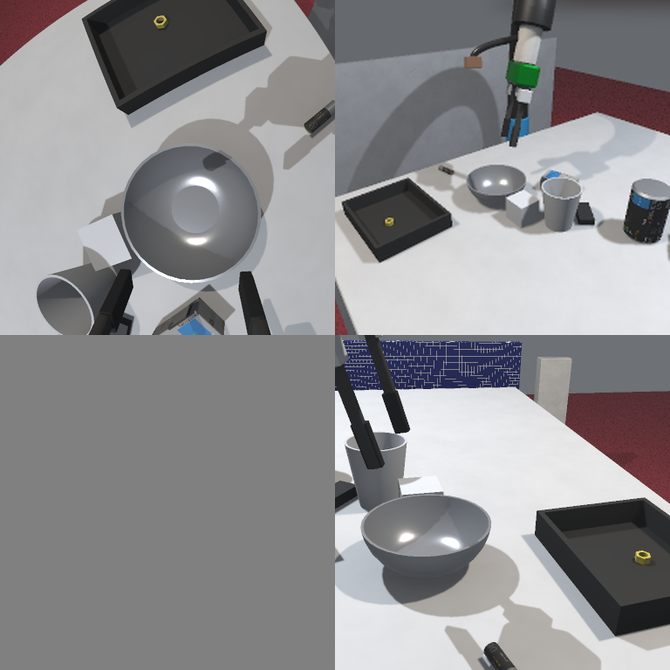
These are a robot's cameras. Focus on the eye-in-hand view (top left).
| the tray left-right relation to gripper | left |
| measured fingertip distance to the nut | 31.8 cm |
| the box @ (x=192, y=321) depth | 25.5 cm |
| the cup ahead of fingertips along the tool axis | 8.9 cm |
| forward fingertip travel left to the tray | 19.2 cm |
| the box @ (x=192, y=321) offset from gripper (L/R) | right: 0.2 cm |
